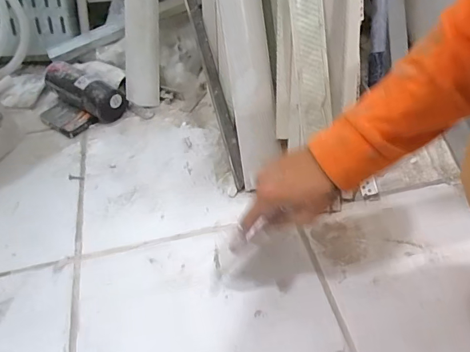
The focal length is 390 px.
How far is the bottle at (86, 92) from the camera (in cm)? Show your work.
Opposite edges: (45, 71), (124, 112)
Actual span: about 17.1 cm
Span in pixels = sqrt((124 - 45)^2 + (112 - 71)^2) = 89 px
Depth = focal length * actual span / span in pixels = 390 * 17.1 / 89 = 74.9 cm
